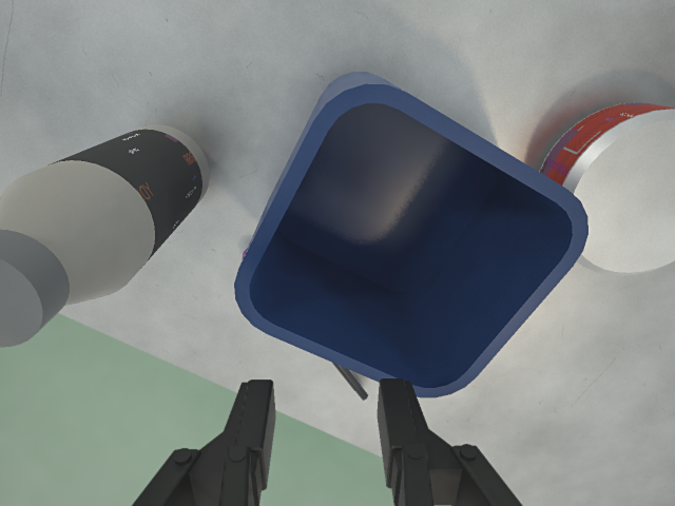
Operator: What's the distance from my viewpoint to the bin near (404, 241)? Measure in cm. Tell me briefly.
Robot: About 25.2 centimeters.
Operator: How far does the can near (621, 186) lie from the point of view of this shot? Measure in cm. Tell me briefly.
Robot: Close to 20.5 centimeters.
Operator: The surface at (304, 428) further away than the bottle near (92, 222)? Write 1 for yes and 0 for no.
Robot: 1
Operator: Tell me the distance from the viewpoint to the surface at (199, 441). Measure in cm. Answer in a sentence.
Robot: It's roughly 65.0 centimeters from the lens.
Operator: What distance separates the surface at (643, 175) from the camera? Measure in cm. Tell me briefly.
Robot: 20.3 centimeters from the camera.
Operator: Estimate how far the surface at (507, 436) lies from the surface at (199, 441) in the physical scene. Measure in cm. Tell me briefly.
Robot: About 48.9 centimeters.
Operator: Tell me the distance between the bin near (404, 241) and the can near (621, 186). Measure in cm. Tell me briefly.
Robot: 10.9 centimeters or so.
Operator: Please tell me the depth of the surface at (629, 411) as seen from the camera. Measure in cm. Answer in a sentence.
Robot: The surface at (629, 411) sits about 31.4 centimeters away.
